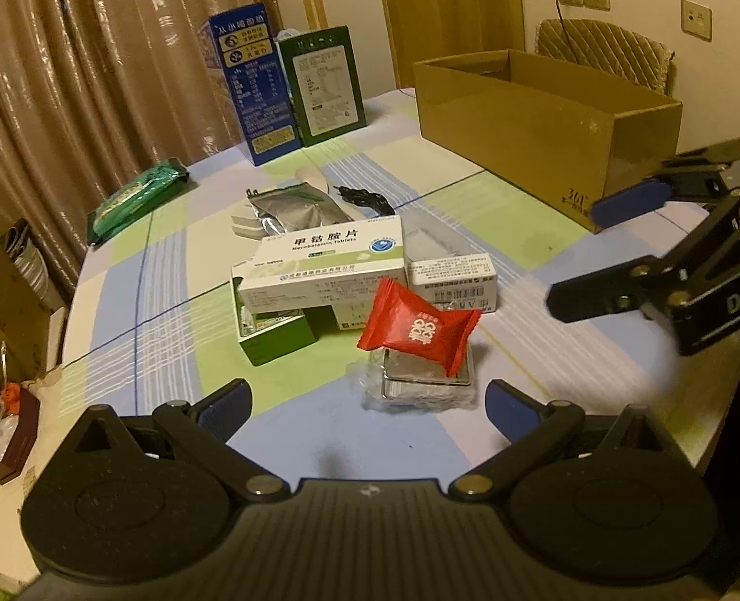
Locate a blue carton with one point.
x=253, y=86

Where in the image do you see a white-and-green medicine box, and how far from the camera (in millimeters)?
x=325, y=263, 250 mm

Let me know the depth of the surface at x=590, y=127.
252 mm

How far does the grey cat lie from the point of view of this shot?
I can't answer that: there isn't a grey cat in the photo.

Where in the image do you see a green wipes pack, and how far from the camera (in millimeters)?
x=138, y=196, 507 mm

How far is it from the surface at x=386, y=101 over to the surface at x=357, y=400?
706 mm

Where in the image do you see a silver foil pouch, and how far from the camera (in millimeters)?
x=289, y=208, 354 mm

